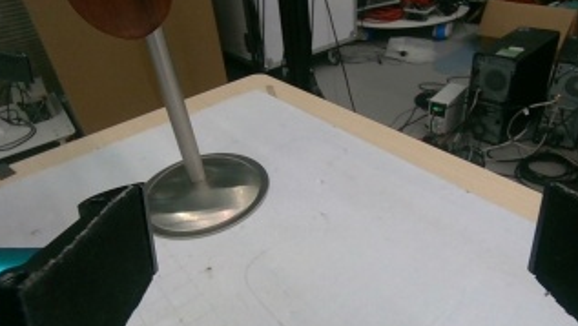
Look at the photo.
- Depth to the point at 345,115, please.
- 23.2in
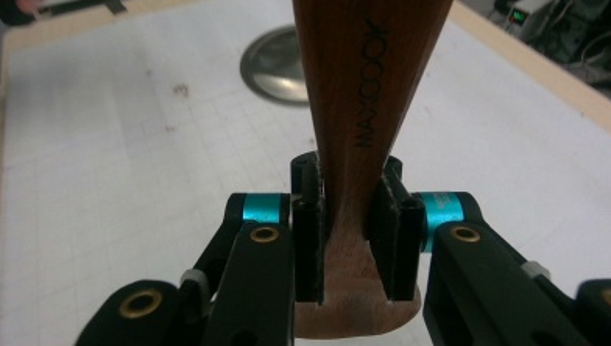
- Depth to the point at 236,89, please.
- 14.0in
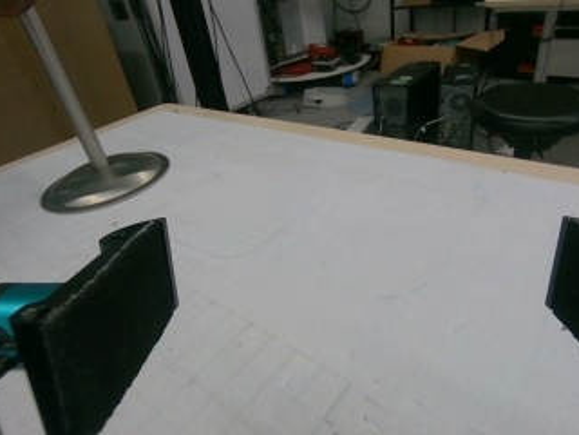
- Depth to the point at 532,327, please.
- 8.4in
